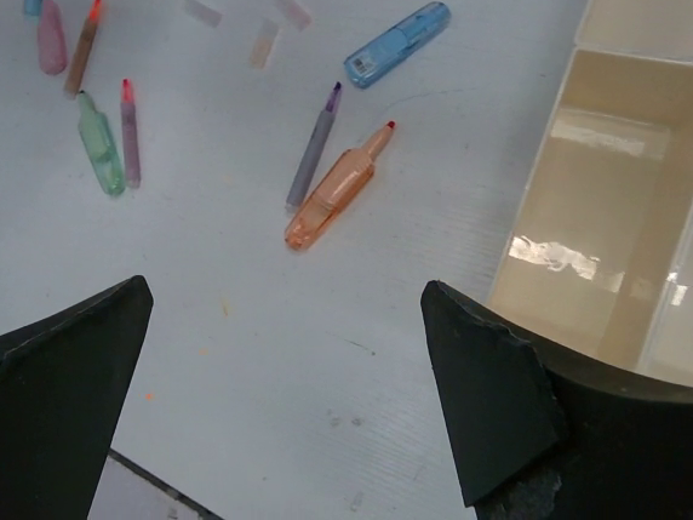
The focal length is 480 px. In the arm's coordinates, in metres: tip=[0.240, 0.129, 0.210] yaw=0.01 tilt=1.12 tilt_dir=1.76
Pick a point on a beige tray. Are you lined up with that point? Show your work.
Beige tray: at (594, 274)
Going straight down, the gripper lands at: (392, 314)
Error right in the image ≈ 0.125 m
Error up in the image ≈ 0.023 m
Image right, in the arm's axes = (cos(yaw), sin(yaw)) = (cos(0.01), sin(0.01)) = (1.000, 0.010)
Image up, in the arm's axes = (-sin(yaw), cos(yaw)) = (-0.010, 1.000)
Move = error right · image right + error up · image up = 0.125 · (1.000, 0.010) + 0.023 · (-0.010, 1.000) = (0.125, 0.024) m
Goal = tip + move = (0.240, 0.129) + (0.125, 0.024) = (0.365, 0.153) m
Length of the move = √(0.125² + 0.024²) = 0.127 m
Lined up (within 0.02 m)? 0.127 ≥ 0.02, so no
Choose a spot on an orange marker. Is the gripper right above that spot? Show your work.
Orange marker: at (82, 50)
Going straight down, the gripper lands at: (392, 314)
Error right in the image ≈ -0.291 m
Error up in the image ≈ 0.255 m
Image right, in the arm's axes = (cos(yaw), sin(yaw)) = (cos(0.01), sin(0.01)) = (1.000, 0.010)
Image up, in the arm's axes = (-sin(yaw), cos(yaw)) = (-0.010, 1.000)
Move = error right · image right + error up · image up = -0.291 · (1.000, 0.010) + 0.255 · (-0.010, 1.000) = (-0.294, 0.252) m
Goal = tip + move = (0.240, 0.129) + (-0.294, 0.252) = (-0.054, 0.381) m
Length of the move = √((-0.294)² + 0.252²) = 0.387 m
Lined up (within 0.02 m)? 0.387 ≥ 0.02, so no
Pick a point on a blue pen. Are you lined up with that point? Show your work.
Blue pen: at (368, 64)
Going straight down, the gripper lands at: (392, 314)
Error right in the image ≈ -0.009 m
Error up in the image ≈ 0.181 m
Image right, in the arm's axes = (cos(yaw), sin(yaw)) = (cos(0.01), sin(0.01)) = (1.000, 0.010)
Image up, in the arm's axes = (-sin(yaw), cos(yaw)) = (-0.010, 1.000)
Move = error right · image right + error up · image up = -0.009 · (1.000, 0.010) + 0.181 · (-0.010, 1.000) = (-0.011, 0.181) m
Goal = tip + move = (0.240, 0.129) + (-0.011, 0.181) = (0.229, 0.310) m
Length of the move = √((-0.011)² + 0.181²) = 0.181 m
Lined up (within 0.02 m)? 0.181 ≥ 0.02, so no
